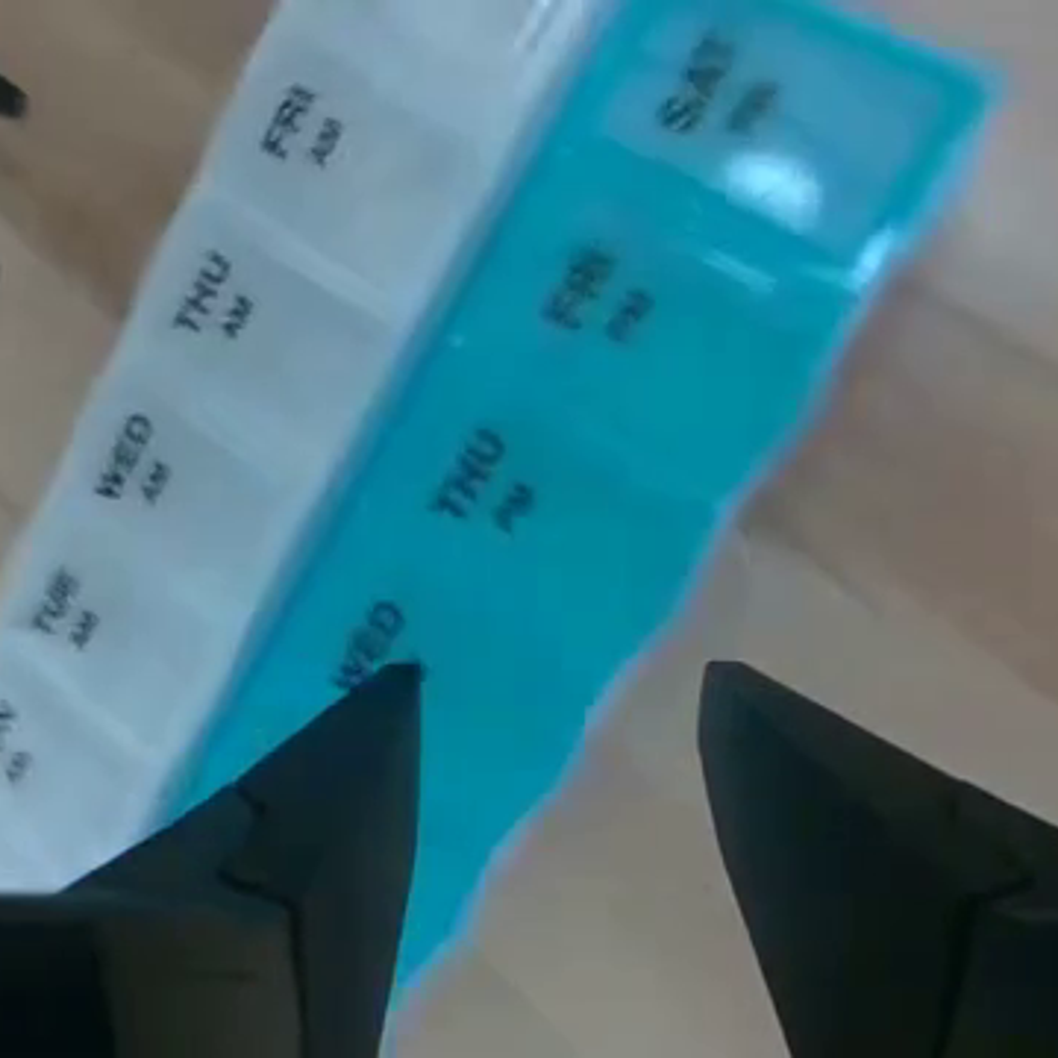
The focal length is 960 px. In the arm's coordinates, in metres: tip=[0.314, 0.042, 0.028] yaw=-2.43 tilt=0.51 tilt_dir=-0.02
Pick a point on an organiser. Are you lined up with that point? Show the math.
Organiser: pixel (501, 559)
Going straight down, the gripper lands at: (591, 678)
Offset right in the picture ≈ -0.012 m
Offset up in the picture ≈ 0.015 m
Picture right, in the arm's axes = (cos(yaw), sin(yaw)) = (cos(-2.43), sin(-2.43)) = (-0.757, -0.653)
Picture up, in the arm's axes = (-sin(yaw), cos(yaw)) = (0.653, -0.757)
Move = offset right * picture right + offset up * picture up = -0.012 * (-0.757, -0.653) + 0.015 * (0.653, -0.757) = (0.019, -0.004) m
Target = tip + move = (0.314, 0.042) + (0.019, -0.004) = (0.333, 0.038) m
Distance to move = sqrt(0.019^2 + (-0.004)^2) = 0.019 m
Lined up (within 0.02 m)? 0.019 < 0.02, so yes
